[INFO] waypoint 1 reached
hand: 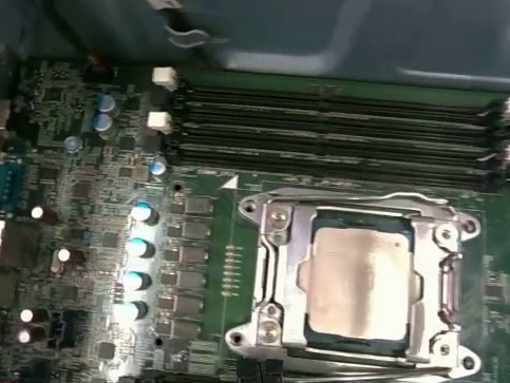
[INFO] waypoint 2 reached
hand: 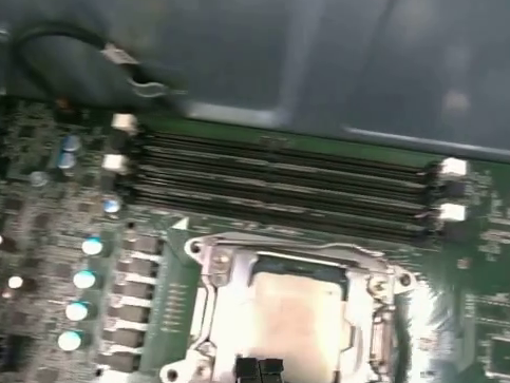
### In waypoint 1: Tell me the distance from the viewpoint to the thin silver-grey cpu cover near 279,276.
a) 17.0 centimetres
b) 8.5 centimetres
a

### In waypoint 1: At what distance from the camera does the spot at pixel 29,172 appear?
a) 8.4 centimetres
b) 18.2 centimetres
b

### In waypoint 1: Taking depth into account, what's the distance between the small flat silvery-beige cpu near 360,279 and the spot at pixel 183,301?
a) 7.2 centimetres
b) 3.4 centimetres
a

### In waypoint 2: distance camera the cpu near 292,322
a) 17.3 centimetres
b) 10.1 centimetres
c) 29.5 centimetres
a

